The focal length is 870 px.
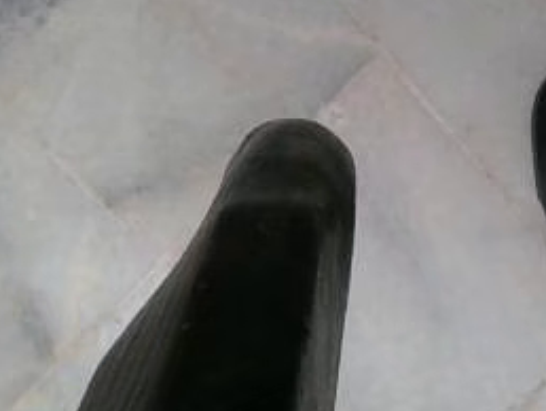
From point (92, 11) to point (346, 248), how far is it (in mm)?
629

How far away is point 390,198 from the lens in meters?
0.647

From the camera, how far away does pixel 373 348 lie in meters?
0.673

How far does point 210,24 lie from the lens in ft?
2.169

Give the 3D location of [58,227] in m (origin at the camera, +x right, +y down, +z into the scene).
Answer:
(-0.167, 0.015, 0.728)

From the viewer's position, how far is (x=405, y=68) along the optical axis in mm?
626

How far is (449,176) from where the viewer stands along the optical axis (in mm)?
632

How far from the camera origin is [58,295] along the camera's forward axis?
739mm

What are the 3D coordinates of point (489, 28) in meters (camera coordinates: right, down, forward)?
(0.157, -0.128, 0.603)

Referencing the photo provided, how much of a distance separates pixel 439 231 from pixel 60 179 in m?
0.302

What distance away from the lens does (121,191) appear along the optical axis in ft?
2.319

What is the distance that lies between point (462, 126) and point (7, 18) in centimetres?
36.6

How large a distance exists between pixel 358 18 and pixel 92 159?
0.786ft

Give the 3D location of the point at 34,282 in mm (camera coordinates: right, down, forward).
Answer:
(-186, 59, 743)

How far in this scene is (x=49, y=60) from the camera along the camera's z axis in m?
0.704

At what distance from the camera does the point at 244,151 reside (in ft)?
0.318

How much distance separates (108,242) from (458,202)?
27.8 centimetres

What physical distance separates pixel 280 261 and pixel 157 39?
622 mm
